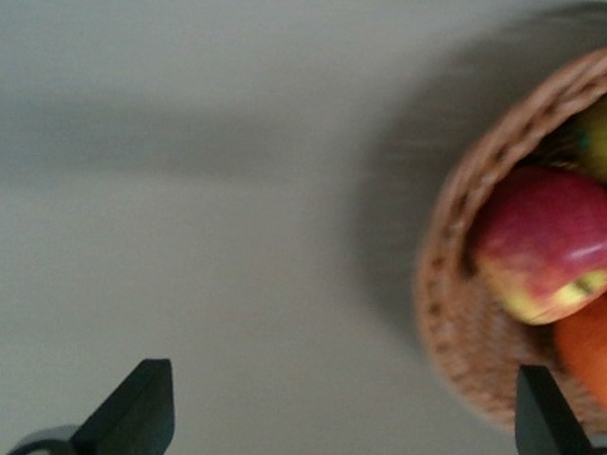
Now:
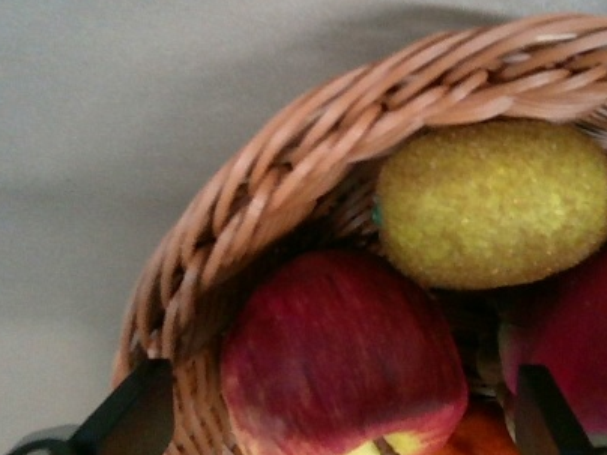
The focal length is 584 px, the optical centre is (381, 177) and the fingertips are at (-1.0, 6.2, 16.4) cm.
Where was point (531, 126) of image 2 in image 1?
out of view
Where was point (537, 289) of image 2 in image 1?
out of view
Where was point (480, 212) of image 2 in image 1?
out of view
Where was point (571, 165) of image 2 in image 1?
out of view
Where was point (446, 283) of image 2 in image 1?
out of view
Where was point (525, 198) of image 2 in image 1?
out of view
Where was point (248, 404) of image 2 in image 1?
[514, 253]
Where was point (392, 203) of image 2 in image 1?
[600, 131]
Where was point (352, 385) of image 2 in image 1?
[578, 240]
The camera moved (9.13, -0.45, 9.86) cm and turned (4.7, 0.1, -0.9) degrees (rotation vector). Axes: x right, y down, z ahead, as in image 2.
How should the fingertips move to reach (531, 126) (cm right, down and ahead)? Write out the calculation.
Match in image 1: out of view, so can't triangulate
Estimated depth ~ 15.4 cm
Right of the camera = (x - centre x) * depth / focal length = (531 - 381) * 15.4 / 584 = 4.0 cm
Down from the camera = (y - centre y) * depth / focal length = (126 - 177) * 15.4 / 584 = -1.3 cm
From the fingertips = (right, down, depth) - fingertips = (4.0, -1.3, 15.4) - (-1.0, 6.2, 16.4) = (5.0, -7.5, -1.0) cm
Would closing now pinch that exact spot? no
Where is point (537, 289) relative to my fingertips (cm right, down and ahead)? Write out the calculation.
Match in image 1: out of view, so can't triangulate
Estimated depth ~ 17.3 cm
Right of the camera = (x - centre x) * depth / focal length = (537 - 381) * 17.3 / 584 = 4.6 cm
Down from the camera = (y - centre y) * depth / focal length = (289 - 177) * 17.3 / 584 = 3.3 cm
From the fingertips = (right, down, depth) - fingertips = (4.6, 3.3, 17.3) - (-1.0, 6.2, 16.4) = (5.6, -2.9, 0.9) cm
Would closing now pinch that exact spot? no
